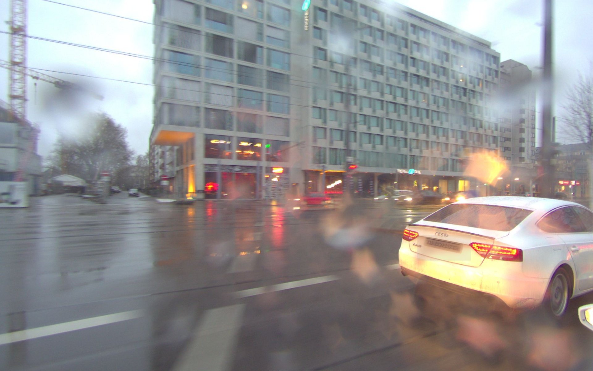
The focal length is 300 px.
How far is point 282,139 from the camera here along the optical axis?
44067 millimetres

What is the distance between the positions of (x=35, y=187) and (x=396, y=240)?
55.6 meters

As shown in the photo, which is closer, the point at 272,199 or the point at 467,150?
the point at 467,150

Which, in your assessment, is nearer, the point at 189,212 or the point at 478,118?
the point at 478,118

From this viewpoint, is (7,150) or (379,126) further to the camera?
(379,126)

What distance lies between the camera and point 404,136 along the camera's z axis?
53712 mm

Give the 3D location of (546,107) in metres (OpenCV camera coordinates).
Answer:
(8.96, -2.80, 11.01)

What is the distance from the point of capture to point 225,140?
4018 centimetres

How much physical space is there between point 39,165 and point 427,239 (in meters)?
58.2

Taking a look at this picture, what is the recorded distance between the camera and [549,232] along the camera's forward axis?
364cm

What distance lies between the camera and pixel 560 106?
15.1 m

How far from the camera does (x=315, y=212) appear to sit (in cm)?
1537

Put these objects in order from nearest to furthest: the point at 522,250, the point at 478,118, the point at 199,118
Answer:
the point at 522,250, the point at 478,118, the point at 199,118

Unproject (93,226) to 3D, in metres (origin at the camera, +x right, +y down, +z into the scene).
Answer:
(-20.20, 3.66, 29.97)

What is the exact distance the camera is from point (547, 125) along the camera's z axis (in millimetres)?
11069

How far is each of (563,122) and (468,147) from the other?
6061 mm

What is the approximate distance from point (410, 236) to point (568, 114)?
17575 millimetres

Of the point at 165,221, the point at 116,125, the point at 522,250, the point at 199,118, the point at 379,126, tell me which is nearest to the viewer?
the point at 522,250

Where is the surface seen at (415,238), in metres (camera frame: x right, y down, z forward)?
(1.33, 0.55, 3.46)

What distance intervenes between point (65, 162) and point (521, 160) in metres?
34.8

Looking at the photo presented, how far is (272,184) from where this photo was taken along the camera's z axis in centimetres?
4367

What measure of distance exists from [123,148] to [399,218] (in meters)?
33.9

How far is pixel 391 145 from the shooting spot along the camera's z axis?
171ft
